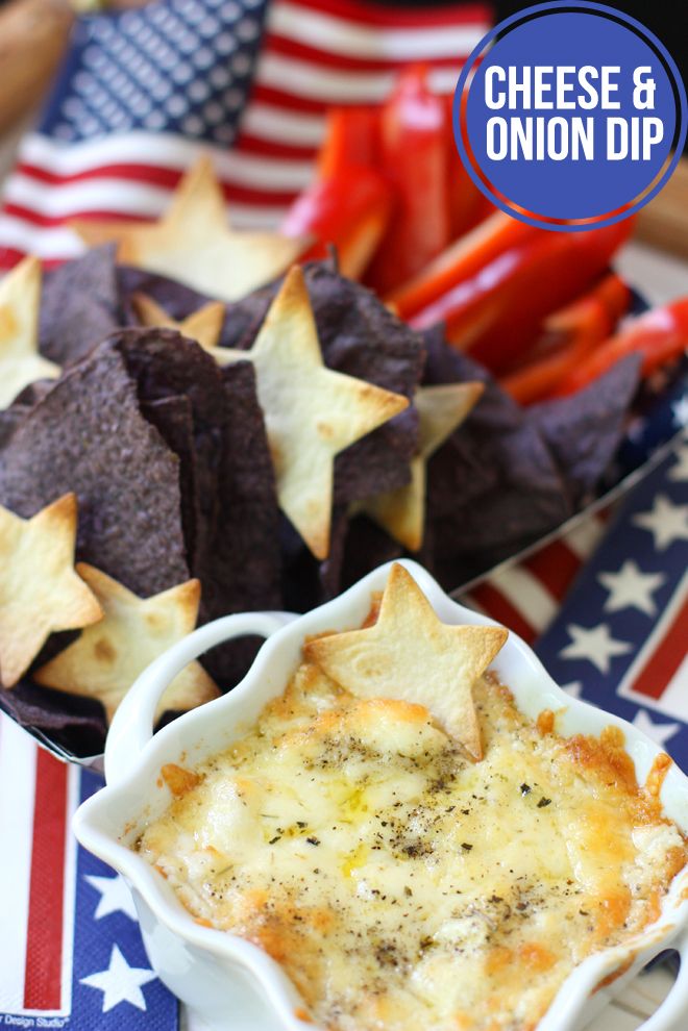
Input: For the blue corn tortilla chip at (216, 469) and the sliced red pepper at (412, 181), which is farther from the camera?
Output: the sliced red pepper
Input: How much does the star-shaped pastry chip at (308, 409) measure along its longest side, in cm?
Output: 5.8cm
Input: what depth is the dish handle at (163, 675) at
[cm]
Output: 31.9cm
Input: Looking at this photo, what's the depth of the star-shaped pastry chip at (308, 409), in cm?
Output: 35.5cm
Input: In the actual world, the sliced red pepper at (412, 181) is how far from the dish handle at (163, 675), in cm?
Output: 17.8cm
